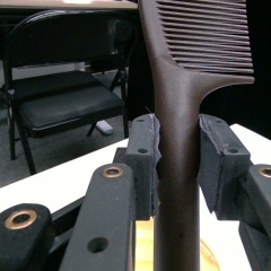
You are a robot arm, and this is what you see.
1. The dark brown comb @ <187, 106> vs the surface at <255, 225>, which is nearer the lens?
The surface at <255, 225>
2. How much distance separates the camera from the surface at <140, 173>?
7.8 cm
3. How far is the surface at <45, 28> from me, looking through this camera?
72.1 cm
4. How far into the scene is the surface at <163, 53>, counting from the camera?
10.7 cm
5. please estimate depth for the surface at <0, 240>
5.6 cm
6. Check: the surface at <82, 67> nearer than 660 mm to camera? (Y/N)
N
